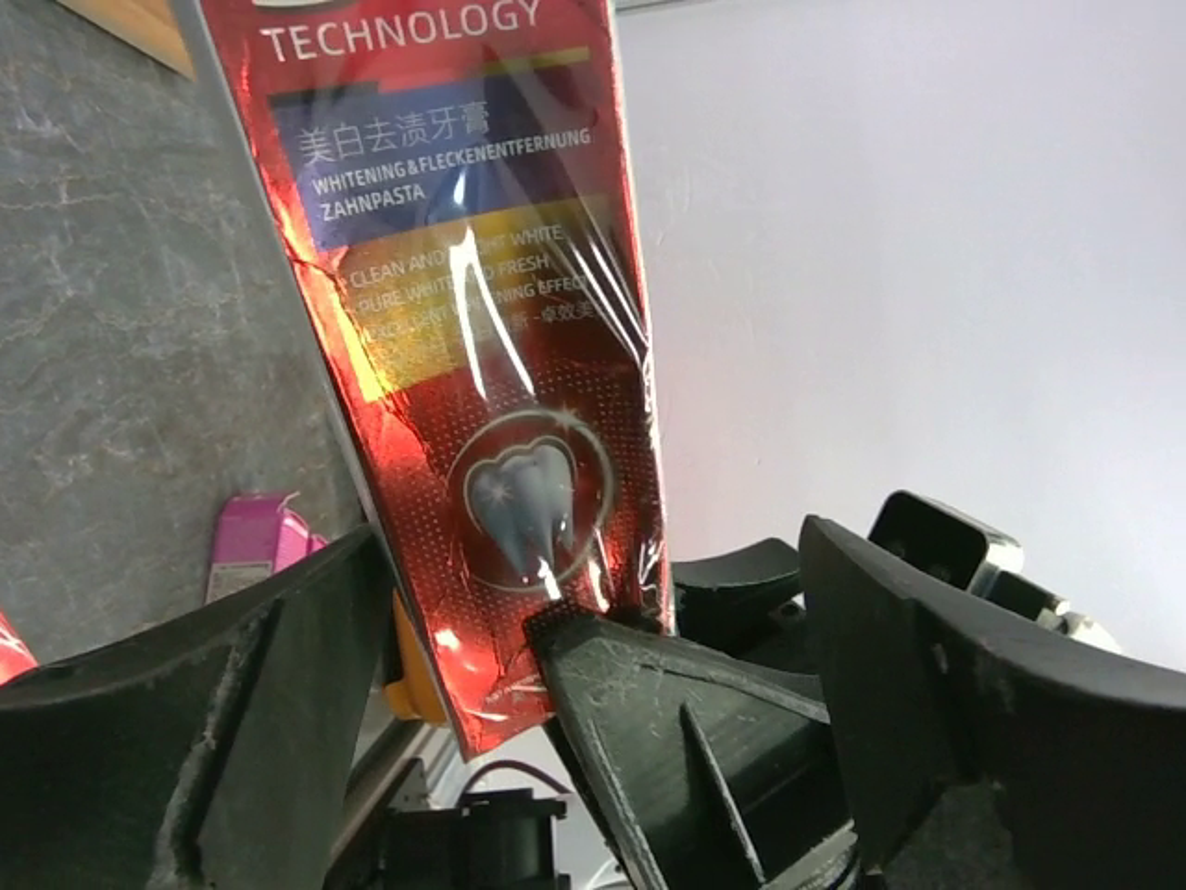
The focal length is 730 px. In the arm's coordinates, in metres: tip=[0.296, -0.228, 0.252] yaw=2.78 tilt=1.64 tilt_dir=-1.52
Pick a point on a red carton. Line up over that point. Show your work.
Red carton: at (434, 149)
Where the gripper would land: left of the picture
Error right in the picture: about -0.078 m (measured parallel to the ground, though from here the point appears right of the landing spot)
Error up in the picture: about -0.009 m
Picture right, in the arm's axes = (cos(yaw), sin(yaw)) = (cos(2.78), sin(2.78)) = (-0.935, 0.354)
Picture up, in the arm's axes = (-sin(yaw), cos(yaw)) = (-0.354, -0.935)
Move = error right * picture right + error up * picture up = -0.078 * (-0.935, 0.354) + (-0.009) * (-0.354, -0.935) = (0.076, -0.019) m
Goal = tip + move = (0.296, -0.228) + (0.076, -0.019) = (0.372, -0.247) m
Distance to move = sqrt(0.076^2 + (-0.019)^2) = 0.078 m
Lined up to begin with (within 0.02 m)? 0.078 >= 0.02, so no
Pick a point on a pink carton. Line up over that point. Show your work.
Pink carton: at (262, 536)
Where the gripper would land: left of the picture
Error right in the picture: about 0.107 m
Error up in the picture: about 0.220 m
Picture right, in the arm's axes = (cos(yaw), sin(yaw)) = (cos(2.78), sin(2.78)) = (-0.935, 0.354)
Picture up, in the arm's axes = (-sin(yaw), cos(yaw)) = (-0.354, -0.935)
Move = error right * picture right + error up * picture up = 0.107 * (-0.935, 0.354) + 0.220 * (-0.354, -0.935) = (-0.178, -0.168) m
Goal = tip + move = (0.296, -0.228) + (-0.178, -0.168) = (0.118, -0.396) m
Distance to move = sqrt((-0.178)^2 + (-0.168)^2) = 0.245 m
Lined up to begin with (within 0.02 m)? 0.245 >= 0.02, so no
